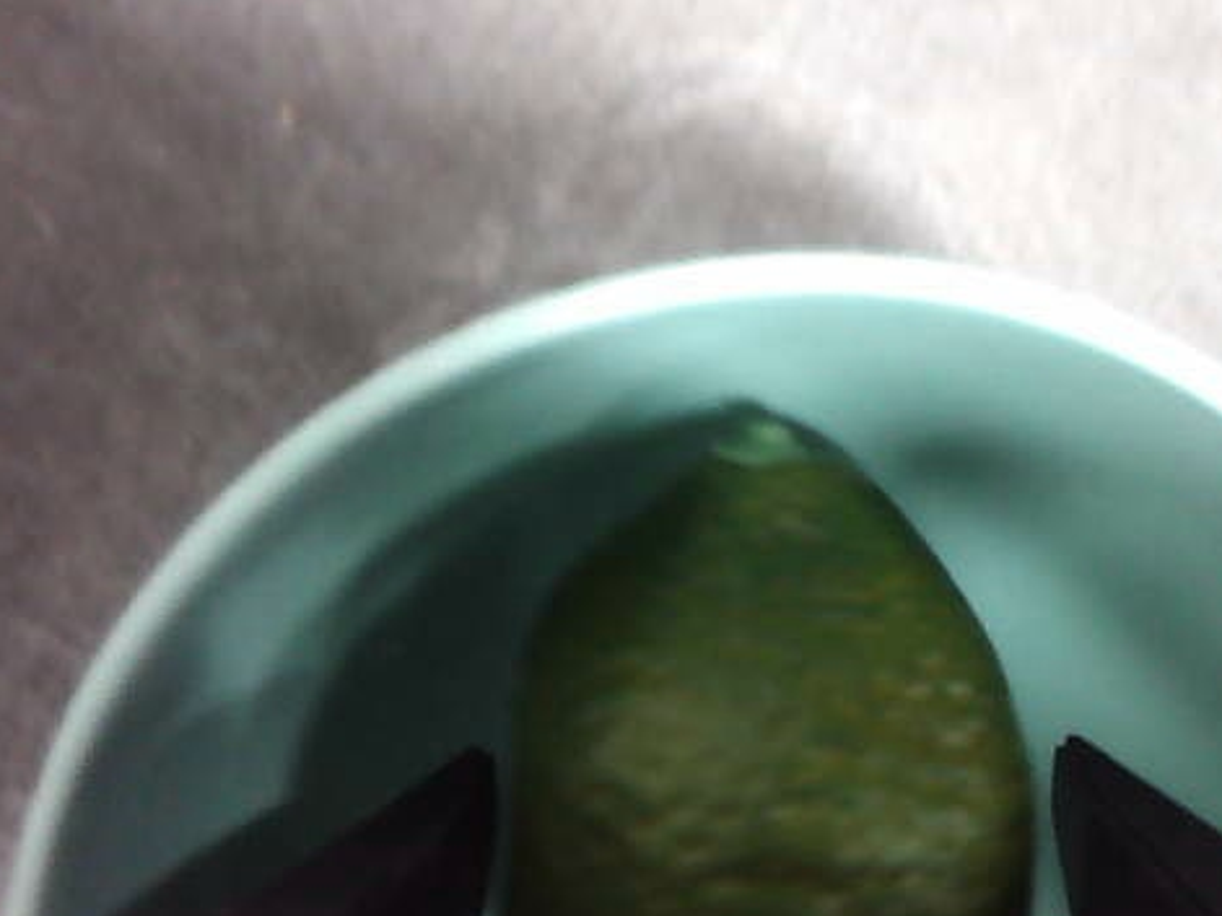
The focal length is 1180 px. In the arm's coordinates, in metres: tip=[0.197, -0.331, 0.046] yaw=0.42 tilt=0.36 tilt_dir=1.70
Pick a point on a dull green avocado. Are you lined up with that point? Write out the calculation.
Dull green avocado: pixel (761, 779)
Spot straight below the gripper: (788, 777)
Offset right in the image: about -0.006 m
Offset up in the image: about 0.007 m
Image right, in the arm's axes = (cos(yaw), sin(yaw)) = (cos(0.42), sin(0.42)) = (0.913, 0.408)
Image up, in the arm's axes = (-sin(yaw), cos(yaw)) = (-0.408, 0.913)
Move = offset right * image right + offset up * image up = -0.006 * (0.913, 0.408) + 0.007 * (-0.408, 0.913) = (-0.008, 0.004) m
Target = tip + move = (0.197, -0.331) + (-0.008, 0.004) = (0.189, -0.327) m
Distance to move = sqrt((-0.008)^2 + 0.004^2) = 0.009 m
Lined up (within 0.02 m)? 0.009 < 0.02, so yes
